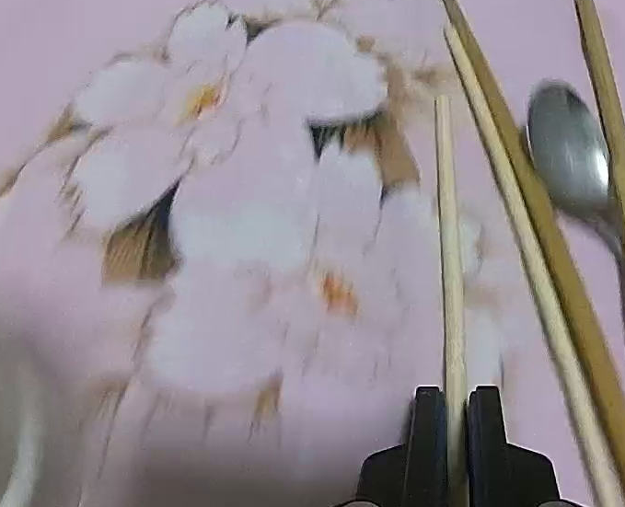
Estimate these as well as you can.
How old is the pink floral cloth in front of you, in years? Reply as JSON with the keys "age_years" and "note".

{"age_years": null, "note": "I can't tell the cloth's age from a photo."}

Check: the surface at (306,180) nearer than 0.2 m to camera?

yes

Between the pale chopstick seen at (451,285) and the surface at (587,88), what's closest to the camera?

the pale chopstick seen at (451,285)

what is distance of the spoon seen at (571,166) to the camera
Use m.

about 0.154 m

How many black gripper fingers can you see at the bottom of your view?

Two

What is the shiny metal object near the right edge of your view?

A spoon

